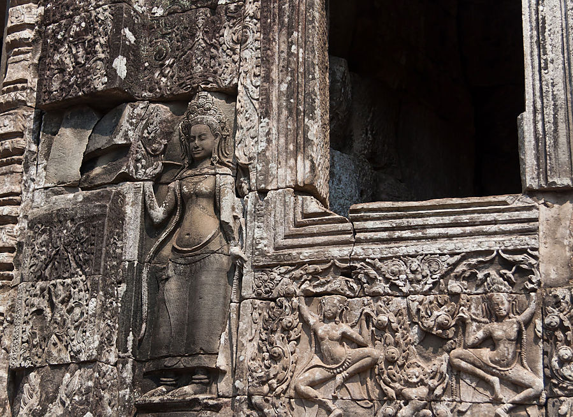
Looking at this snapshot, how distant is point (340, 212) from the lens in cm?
775

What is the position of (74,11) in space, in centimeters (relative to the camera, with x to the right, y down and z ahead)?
(-175, -162, 724)

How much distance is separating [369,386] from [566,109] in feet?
7.27

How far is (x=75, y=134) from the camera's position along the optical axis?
7.06 meters

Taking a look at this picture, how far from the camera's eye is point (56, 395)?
6184mm

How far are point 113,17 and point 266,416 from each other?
3413mm

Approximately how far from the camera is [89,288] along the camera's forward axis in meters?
6.36

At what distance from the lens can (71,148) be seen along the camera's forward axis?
7020 mm

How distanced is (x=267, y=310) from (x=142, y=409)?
1.16 m

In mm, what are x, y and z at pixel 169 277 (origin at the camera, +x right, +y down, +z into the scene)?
(-851, 504, 6414)

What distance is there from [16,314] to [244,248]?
1.85 meters

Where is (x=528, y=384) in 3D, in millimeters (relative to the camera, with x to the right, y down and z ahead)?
(1447, 1052, 5270)

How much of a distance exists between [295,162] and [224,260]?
864mm

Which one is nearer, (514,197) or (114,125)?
(514,197)

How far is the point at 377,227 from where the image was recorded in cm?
592

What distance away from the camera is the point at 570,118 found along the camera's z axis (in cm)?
573

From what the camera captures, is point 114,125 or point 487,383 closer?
point 487,383

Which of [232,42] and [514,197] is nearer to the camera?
[514,197]

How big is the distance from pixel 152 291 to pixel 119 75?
172 centimetres

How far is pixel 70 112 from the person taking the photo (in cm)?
717

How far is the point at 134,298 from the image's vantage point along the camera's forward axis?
6.50 meters
